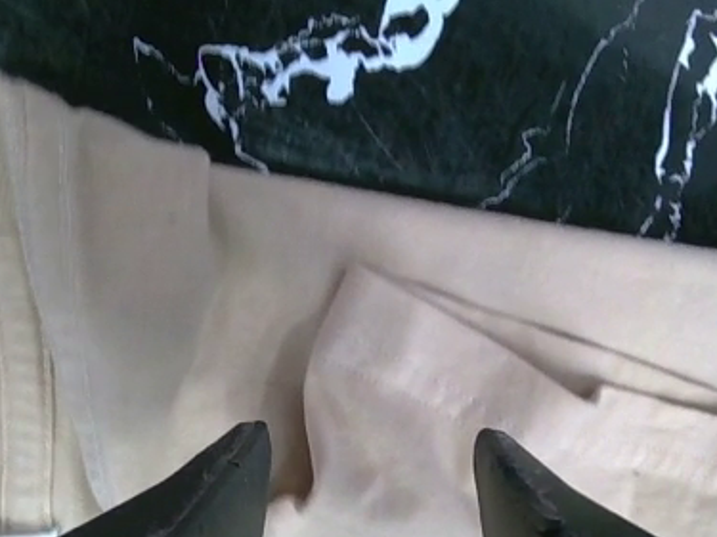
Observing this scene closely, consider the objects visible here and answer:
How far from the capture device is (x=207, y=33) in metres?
0.162

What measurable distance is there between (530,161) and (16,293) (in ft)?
0.417

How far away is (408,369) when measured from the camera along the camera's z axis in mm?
186

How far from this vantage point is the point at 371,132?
0.589 ft

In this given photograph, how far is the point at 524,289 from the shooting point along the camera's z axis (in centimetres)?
19.8

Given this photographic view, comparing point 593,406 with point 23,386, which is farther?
point 593,406

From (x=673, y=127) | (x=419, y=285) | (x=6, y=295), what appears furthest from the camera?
(x=673, y=127)

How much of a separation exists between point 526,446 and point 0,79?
0.157 meters

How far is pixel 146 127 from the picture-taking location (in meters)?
0.162

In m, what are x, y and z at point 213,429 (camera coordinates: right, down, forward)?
(-0.035, 0.039, 0.177)

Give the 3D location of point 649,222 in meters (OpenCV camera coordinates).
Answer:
(0.084, -0.013, 0.215)

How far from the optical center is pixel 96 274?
0.155m

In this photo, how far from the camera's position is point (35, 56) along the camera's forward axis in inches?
5.98

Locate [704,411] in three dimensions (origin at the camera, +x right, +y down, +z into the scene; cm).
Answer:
(11.1, 4.6, 23.2)

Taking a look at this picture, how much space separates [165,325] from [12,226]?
1.44 inches

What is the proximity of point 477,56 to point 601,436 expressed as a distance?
118 mm

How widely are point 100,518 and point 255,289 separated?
0.279ft

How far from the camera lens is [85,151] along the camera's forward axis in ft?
0.492

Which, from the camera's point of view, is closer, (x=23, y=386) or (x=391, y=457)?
(x=23, y=386)

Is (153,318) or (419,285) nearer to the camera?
(153,318)

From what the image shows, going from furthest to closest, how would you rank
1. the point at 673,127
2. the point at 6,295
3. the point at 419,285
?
1. the point at 673,127
2. the point at 419,285
3. the point at 6,295

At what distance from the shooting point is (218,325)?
0.172m
